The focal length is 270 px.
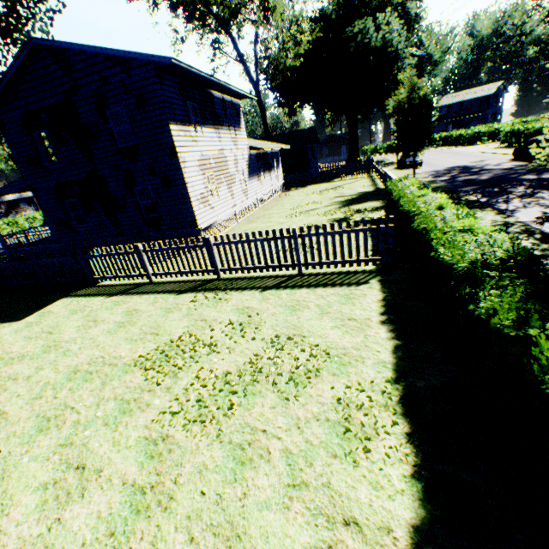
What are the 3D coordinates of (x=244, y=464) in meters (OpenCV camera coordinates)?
(-0.41, 2.65, 3.83)

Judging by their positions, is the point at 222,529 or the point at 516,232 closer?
the point at 222,529

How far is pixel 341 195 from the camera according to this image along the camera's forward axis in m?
22.7

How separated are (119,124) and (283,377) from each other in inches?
699

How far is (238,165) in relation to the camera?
1959 centimetres

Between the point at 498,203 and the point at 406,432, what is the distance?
13866 millimetres

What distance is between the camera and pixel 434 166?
28.8 metres

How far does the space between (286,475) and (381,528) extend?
1184 millimetres

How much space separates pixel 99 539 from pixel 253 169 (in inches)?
890

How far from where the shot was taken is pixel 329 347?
226 inches

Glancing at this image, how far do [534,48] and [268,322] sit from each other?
4713 inches

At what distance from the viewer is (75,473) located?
415 cm

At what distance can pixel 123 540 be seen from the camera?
325 cm

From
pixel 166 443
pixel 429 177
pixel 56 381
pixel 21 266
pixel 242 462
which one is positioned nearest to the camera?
pixel 242 462

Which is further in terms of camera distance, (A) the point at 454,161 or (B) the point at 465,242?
(A) the point at 454,161

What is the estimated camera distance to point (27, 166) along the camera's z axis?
15.4 metres

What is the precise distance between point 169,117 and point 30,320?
997 centimetres

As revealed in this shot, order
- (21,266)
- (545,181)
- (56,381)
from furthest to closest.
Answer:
(545,181) > (21,266) > (56,381)

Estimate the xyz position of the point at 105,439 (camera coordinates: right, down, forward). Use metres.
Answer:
(-2.83, 2.77, 4.61)

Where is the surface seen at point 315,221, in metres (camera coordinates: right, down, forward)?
(2.36, -3.06, 15.93)

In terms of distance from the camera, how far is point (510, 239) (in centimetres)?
486

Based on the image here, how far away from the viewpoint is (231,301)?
847 centimetres

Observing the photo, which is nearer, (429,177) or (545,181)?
(545,181)
